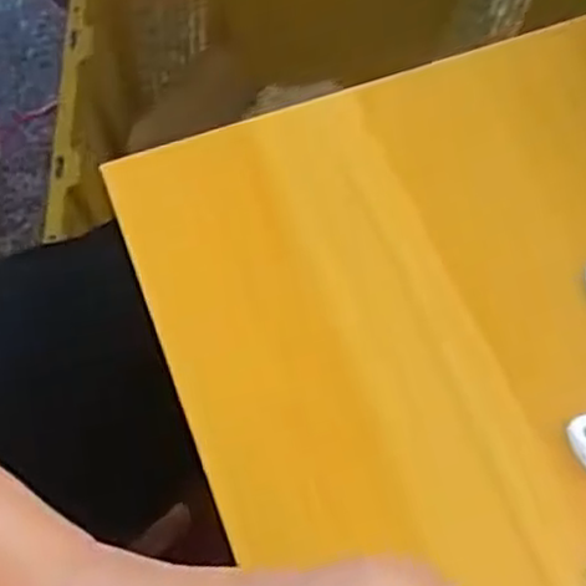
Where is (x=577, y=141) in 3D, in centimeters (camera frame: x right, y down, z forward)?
(12.5, -6.8, 38.9)

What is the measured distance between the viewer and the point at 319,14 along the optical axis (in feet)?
2.579

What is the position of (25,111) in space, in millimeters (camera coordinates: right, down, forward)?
(-300, -204, 919)

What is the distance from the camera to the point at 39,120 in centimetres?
91.5

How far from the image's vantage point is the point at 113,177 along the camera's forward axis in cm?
33.5

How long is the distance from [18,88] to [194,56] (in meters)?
0.244

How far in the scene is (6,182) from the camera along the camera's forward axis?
0.891 metres

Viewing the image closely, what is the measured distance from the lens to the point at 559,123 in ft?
1.263

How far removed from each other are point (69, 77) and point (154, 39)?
5.71 inches

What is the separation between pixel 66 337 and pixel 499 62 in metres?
0.278

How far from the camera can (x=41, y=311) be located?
18.73 inches

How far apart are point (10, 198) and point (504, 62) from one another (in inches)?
25.98

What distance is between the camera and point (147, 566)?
0.691 ft

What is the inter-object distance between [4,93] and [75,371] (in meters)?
0.549

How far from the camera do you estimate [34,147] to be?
0.908 m

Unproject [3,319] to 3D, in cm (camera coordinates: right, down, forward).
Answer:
(-16.5, 1.5, 47.1)

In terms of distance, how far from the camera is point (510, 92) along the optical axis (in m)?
0.370
